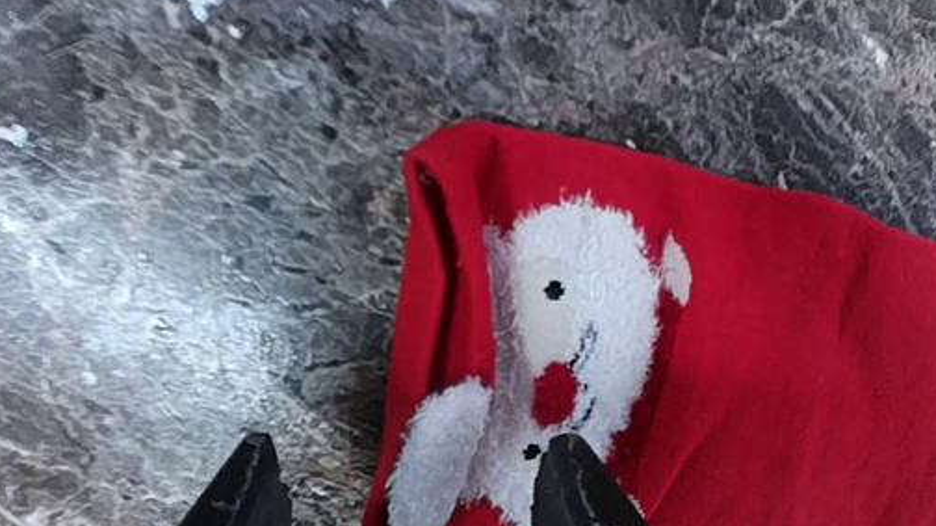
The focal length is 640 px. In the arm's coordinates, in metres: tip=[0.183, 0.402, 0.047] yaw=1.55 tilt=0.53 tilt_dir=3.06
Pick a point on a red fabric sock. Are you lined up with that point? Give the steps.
Red fabric sock: at (786, 368)
Spot straight below the gripper: (410, 412)
Error right in the picture ≈ 0.075 m
Error up in the picture ≈ 0.004 m
Picture right, in the arm's axes = (cos(yaw), sin(yaw)) = (cos(1.55), sin(1.55)) = (0.021, 1.000)
Picture up, in the arm's axes = (-sin(yaw), cos(yaw)) = (-1.000, 0.021)
Move = error right × picture right + error up × picture up = 0.075 × (0.021, 1.000) + 0.004 × (-1.000, 0.021) = (-0.002, 0.075) m
New position = tip + move = (0.183, 0.402) + (-0.002, 0.075) = (0.181, 0.477) m
Length of the move = √((-0.002)² + 0.075²) = 0.075 m
Lined up (within 0.02 m)? 0.075 ≥ 0.02, so no
